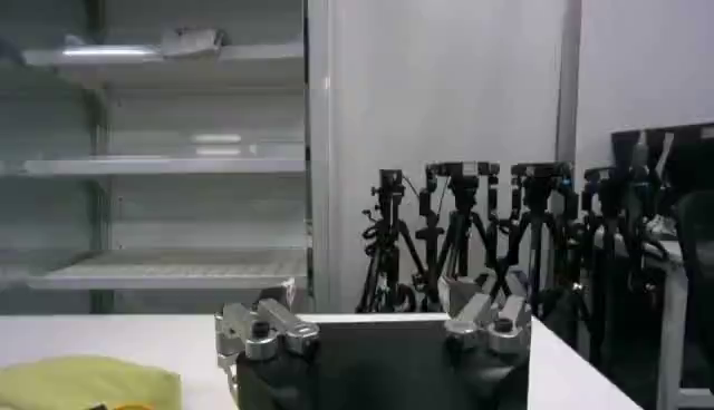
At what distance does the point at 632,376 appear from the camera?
4.318ft

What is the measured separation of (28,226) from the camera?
3.886ft

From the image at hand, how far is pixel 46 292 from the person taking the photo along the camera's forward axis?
1253 mm

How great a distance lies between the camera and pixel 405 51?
1.654 m

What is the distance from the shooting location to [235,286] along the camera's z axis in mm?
1135

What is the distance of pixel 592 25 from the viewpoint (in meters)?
1.643

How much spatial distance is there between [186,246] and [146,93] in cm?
65.1

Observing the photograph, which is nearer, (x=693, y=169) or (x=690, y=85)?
(x=693, y=169)

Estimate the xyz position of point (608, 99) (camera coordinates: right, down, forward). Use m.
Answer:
(1.125, -0.512, 1.666)

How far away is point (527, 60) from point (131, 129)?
174.4 cm

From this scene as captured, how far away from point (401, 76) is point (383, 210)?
2.362ft

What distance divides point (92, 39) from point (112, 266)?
92.1cm

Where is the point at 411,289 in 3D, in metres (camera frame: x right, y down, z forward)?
(0.164, 0.255, 1.226)

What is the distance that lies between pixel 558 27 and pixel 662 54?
480 mm

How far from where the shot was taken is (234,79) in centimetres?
137.1

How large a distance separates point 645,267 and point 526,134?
0.765 meters

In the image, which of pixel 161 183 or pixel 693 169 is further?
pixel 161 183

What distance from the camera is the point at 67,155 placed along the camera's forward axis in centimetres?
134.9

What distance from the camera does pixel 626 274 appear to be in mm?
1192

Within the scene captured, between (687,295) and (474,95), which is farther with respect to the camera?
(474,95)

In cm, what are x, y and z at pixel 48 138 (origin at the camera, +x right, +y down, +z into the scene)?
(-108.4, -25.4, 126.5)
